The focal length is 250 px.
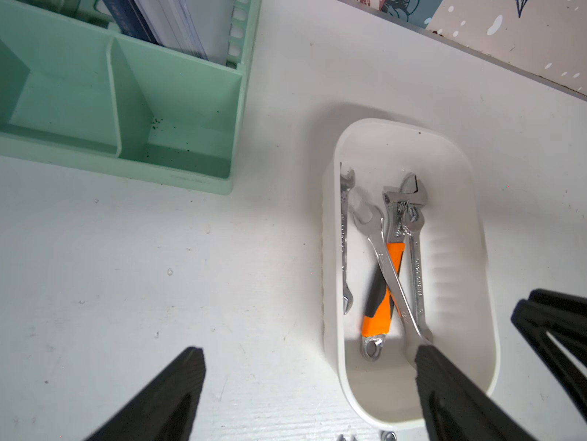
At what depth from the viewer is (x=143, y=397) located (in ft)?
0.237

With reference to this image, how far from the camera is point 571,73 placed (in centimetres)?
46.1

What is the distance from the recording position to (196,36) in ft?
0.700

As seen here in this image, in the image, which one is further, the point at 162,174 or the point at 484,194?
the point at 484,194

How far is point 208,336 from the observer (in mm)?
230

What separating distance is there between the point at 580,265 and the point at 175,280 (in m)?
0.587

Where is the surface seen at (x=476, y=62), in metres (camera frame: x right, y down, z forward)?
(0.316, -0.255, 0.397)

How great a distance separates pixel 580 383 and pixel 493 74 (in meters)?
0.482

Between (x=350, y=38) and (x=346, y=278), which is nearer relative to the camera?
(x=346, y=278)

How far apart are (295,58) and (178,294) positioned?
0.284m

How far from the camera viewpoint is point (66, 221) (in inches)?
8.75

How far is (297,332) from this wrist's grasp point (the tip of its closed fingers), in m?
0.161

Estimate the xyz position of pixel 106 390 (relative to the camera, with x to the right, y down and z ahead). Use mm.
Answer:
(-145, 124, 208)

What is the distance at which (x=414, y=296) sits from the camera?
28.1 centimetres

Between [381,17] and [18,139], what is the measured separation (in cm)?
44.5

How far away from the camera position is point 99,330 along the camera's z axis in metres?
0.214

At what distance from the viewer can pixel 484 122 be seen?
1.224 feet

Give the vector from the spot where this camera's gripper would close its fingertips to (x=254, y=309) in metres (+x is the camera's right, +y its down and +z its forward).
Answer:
(-0.044, 0.031, 0.147)

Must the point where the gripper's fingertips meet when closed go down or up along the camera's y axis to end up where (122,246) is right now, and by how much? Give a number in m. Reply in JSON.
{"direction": "up", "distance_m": 0.027}

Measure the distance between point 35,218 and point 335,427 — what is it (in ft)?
1.030

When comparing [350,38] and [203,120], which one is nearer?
[203,120]

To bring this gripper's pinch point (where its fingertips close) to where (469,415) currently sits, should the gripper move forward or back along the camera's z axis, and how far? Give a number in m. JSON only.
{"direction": "back", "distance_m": 0.033}

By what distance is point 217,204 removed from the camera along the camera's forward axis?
25.3 centimetres

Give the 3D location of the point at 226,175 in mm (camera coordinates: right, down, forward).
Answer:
(-66, -43, 257)

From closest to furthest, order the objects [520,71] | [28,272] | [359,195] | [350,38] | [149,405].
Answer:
1. [149,405]
2. [28,272]
3. [359,195]
4. [350,38]
5. [520,71]

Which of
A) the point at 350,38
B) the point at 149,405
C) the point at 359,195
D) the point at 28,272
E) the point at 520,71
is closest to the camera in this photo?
the point at 149,405

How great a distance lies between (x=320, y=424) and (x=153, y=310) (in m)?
0.184
